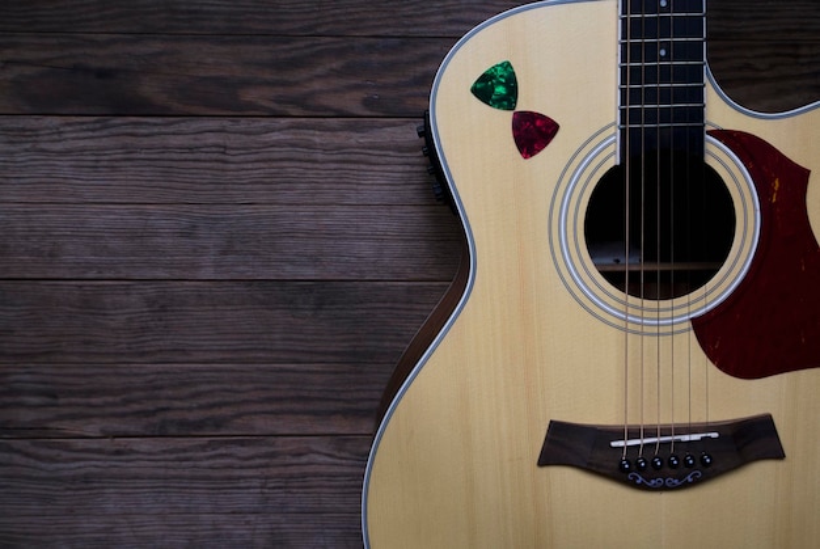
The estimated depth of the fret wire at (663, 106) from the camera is 24in.
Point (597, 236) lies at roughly 27in from the camera.
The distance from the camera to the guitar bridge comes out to 24in.
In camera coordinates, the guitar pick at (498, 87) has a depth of 24in.
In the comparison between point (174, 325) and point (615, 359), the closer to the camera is point (615, 359).
